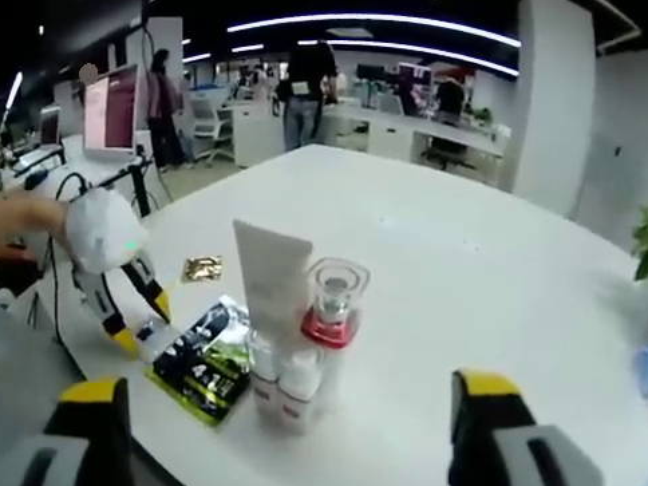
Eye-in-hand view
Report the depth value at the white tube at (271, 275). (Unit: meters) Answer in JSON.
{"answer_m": 0.189}
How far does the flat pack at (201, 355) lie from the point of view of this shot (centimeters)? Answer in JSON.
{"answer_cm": 28.5}
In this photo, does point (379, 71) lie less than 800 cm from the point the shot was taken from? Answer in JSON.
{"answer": true}
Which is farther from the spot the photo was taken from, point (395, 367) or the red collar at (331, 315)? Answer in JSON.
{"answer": "point (395, 367)"}
